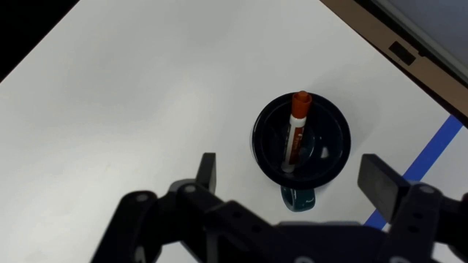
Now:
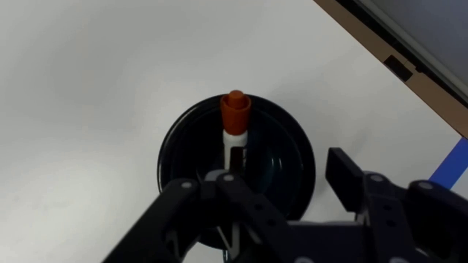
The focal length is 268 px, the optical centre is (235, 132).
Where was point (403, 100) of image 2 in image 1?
[406, 91]
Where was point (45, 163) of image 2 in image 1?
[154, 146]
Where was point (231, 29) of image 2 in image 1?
[278, 43]
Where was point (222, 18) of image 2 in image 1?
[271, 35]
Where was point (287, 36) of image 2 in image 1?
[319, 47]
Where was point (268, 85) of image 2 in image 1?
[307, 84]
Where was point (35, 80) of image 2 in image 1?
[141, 88]
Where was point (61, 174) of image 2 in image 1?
[166, 154]
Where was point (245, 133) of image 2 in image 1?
[305, 117]
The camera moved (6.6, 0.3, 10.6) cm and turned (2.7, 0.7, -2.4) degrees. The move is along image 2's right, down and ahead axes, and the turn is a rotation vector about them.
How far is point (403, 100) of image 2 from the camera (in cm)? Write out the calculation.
Same point in image 1: (406, 91)
Lens distortion: small
With the camera's turn undone = (406, 91) rotated by (-2.7, -0.7, 2.4) degrees = (402, 111)
Shift in y = 111 - 100 = 11 px
Pixels from centre = 111 - 132 = -21 px
Depth = (focal length * move down - pixels from centre * move ahead) / shift = (268 * 0.3 - (-21) * 10.6) / 11 = (80.4 - (-222.6)) / 11 = 303 / 11 = 27.5 cm
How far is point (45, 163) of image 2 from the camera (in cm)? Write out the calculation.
Same point in image 1: (154, 146)
Lens distortion: small
With the camera's turn undone = (154, 146) rotated by (-2.7, -0.7, 2.4) degrees = (149, 155)
Shift in x = 149 - 45 = 104 px
Pixels from centre = 149 - 235 = -86 px
Depth = (focal length * move right - pixels from centre * move ahead) / shift = (268 * 6.6 - (-86) * 10.6) / 104 = (1768.8 - (-911.6)) / 104 = 2680.4 / 104 = 25.8 cm
